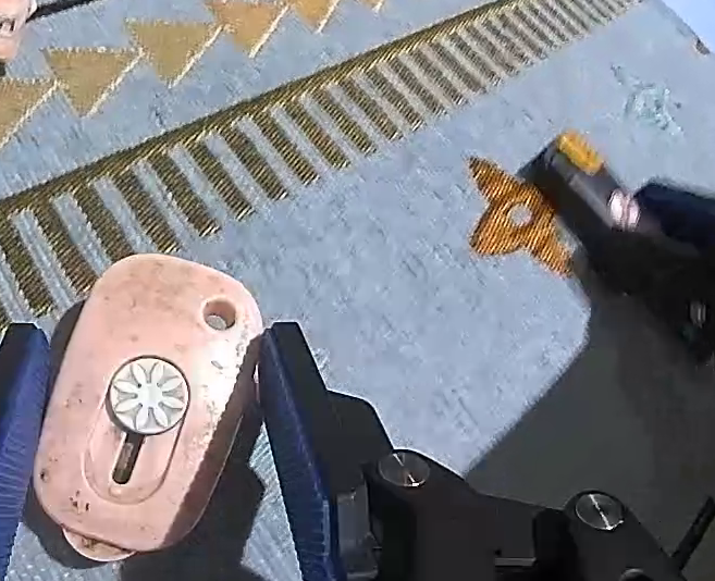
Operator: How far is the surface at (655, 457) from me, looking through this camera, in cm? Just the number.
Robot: 17
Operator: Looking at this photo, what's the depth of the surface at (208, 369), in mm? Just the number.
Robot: 116
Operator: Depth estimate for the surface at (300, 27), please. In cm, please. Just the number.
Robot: 19
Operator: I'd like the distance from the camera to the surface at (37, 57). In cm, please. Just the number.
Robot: 16
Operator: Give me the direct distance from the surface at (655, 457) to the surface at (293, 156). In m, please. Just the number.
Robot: 0.13
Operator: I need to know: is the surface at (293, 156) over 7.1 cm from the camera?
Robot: yes
